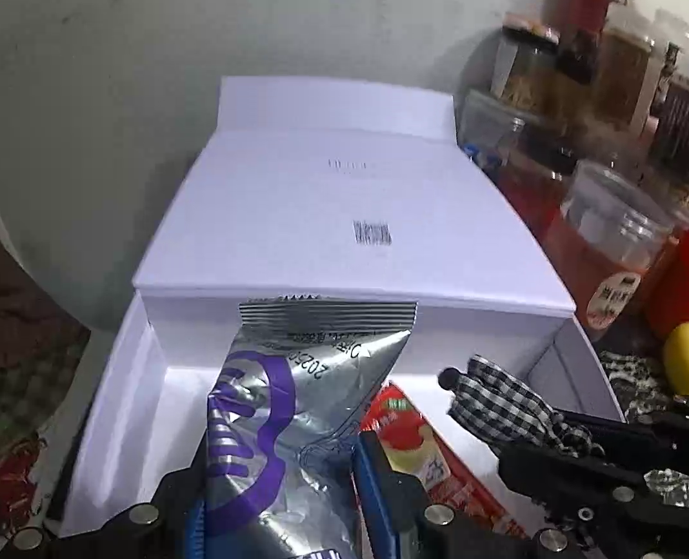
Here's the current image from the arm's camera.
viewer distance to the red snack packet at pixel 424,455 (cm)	17
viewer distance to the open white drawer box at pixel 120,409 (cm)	13
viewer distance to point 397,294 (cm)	18
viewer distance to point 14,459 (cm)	35
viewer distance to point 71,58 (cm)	34
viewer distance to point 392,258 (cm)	19
